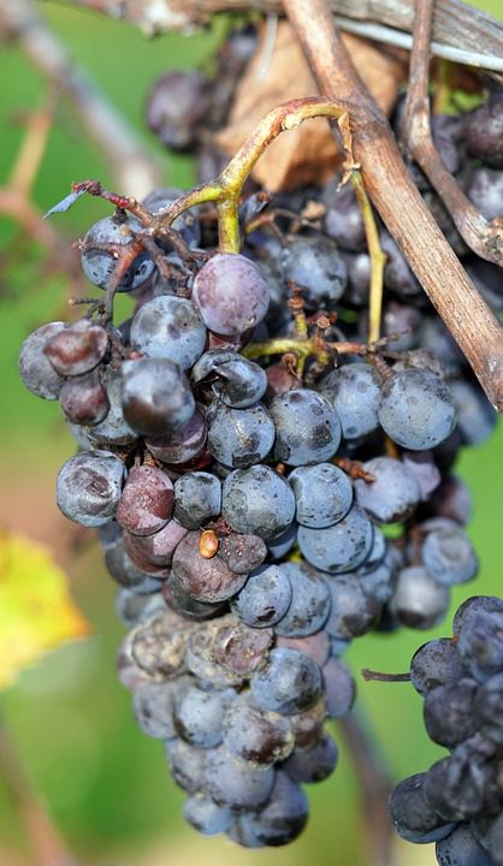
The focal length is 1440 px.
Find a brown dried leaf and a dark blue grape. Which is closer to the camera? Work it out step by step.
Brown dried leaf: pixel (296, 83), depth ≈ 31.5 cm
Dark blue grape: pixel (230, 294), depth ≈ 24.5 cm
Depths: 24.5 < 31.5
Closer: dark blue grape
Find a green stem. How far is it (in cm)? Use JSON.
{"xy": [374, 259], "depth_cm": 28.2}
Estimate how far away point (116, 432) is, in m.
0.248
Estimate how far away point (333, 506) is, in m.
0.263
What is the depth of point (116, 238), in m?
0.254
